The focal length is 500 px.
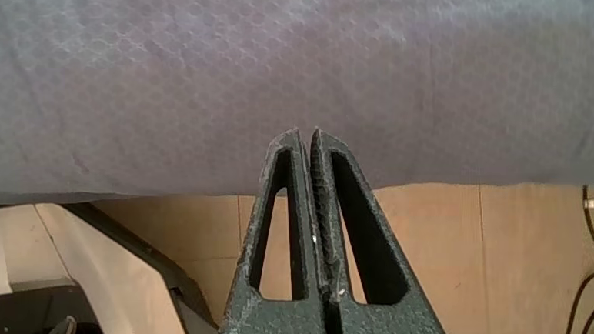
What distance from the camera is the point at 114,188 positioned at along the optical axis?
0.293 metres

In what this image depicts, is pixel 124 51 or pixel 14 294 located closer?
pixel 124 51

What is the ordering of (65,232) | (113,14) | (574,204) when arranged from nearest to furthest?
(113,14), (65,232), (574,204)

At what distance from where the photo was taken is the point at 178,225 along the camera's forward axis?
672mm

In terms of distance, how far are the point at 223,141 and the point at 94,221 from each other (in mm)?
371

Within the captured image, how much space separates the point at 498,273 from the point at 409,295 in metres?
0.758

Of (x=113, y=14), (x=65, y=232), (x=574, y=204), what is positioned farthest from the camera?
(x=574, y=204)

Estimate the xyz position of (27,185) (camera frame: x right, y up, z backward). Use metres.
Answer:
(-0.159, -0.011, -0.282)

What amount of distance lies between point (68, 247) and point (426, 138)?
0.444 m

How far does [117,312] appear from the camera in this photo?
557mm

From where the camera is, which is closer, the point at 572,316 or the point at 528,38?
the point at 528,38

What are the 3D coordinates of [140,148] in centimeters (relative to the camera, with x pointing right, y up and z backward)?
(-8.6, 1.0, -26.7)

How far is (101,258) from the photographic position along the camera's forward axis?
55.4cm

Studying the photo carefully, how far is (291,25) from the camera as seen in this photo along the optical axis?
0.775ft

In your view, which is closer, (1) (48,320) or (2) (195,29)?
(2) (195,29)

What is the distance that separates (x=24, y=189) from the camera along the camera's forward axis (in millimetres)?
286

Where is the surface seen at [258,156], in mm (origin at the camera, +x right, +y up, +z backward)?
(-22, 6, -275)

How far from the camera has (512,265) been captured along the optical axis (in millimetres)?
773

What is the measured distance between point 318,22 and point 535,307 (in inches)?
27.86

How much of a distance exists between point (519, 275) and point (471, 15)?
0.635 m

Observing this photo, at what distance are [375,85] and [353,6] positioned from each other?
40 millimetres

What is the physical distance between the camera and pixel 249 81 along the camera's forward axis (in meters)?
0.244

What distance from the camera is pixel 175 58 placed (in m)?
0.238
